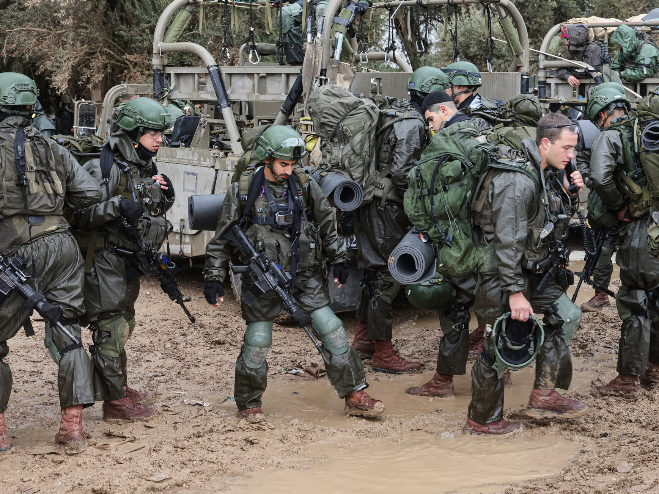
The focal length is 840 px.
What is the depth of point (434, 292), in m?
4.949
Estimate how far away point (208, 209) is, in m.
4.973
